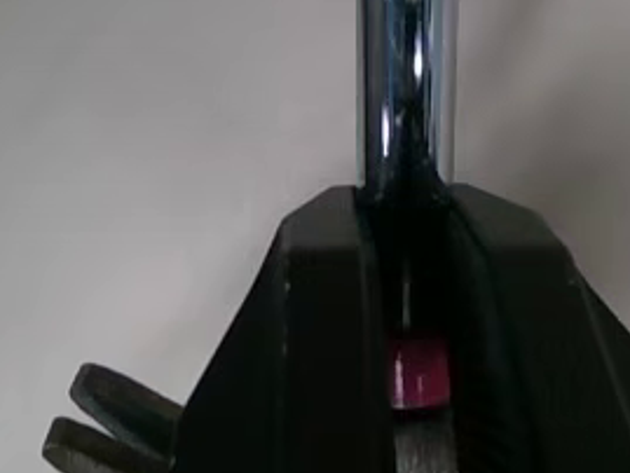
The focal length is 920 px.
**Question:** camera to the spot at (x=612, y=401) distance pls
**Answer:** 65 millimetres

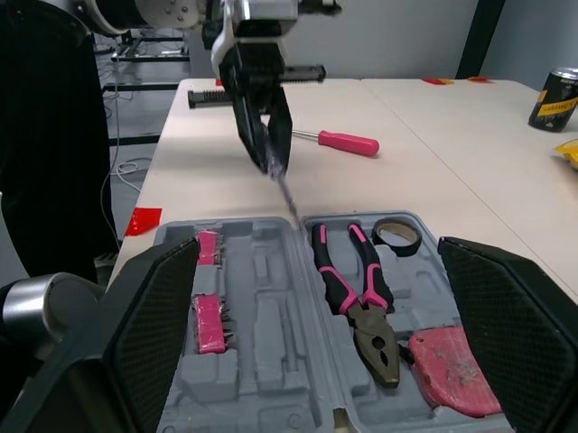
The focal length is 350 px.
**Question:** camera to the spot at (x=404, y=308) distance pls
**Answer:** 261 millimetres

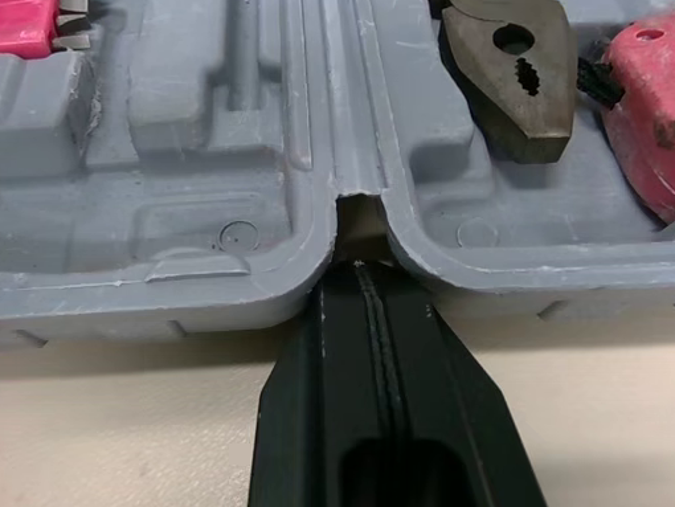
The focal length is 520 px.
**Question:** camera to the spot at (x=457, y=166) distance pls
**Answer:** 101 millimetres

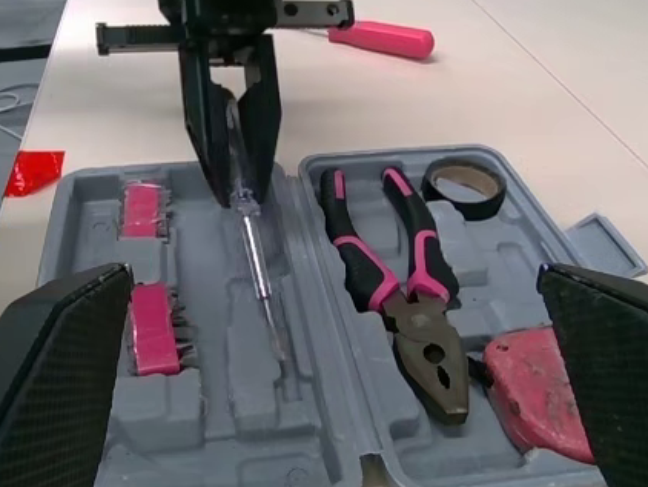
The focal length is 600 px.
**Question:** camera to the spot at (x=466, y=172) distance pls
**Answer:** 343 millimetres

